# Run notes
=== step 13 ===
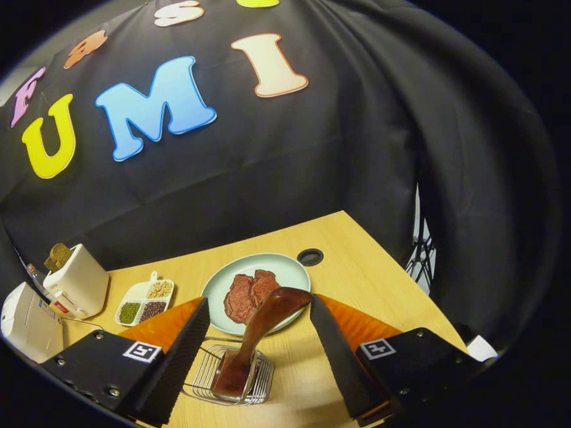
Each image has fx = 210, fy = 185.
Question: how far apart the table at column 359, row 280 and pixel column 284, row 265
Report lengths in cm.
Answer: 14 centimeters

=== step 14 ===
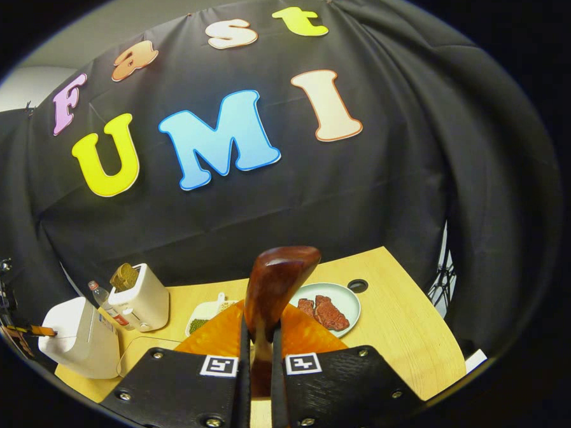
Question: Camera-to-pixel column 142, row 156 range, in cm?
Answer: 55 centimeters

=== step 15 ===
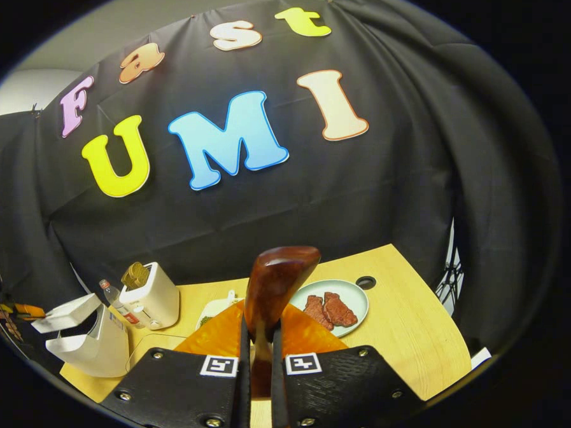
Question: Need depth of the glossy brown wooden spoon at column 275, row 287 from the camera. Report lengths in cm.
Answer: 8 centimeters

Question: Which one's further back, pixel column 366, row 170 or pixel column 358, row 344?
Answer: pixel column 366, row 170

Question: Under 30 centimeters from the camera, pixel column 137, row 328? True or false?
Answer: false

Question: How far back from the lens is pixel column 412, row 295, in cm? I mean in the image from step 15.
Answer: 38 centimeters

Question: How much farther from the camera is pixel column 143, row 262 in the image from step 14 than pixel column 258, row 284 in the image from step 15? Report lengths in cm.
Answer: 58 centimeters

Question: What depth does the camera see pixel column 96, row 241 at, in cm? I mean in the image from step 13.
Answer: 49 centimeters

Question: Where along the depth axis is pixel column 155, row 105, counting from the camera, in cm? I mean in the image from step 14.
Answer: 51 centimeters

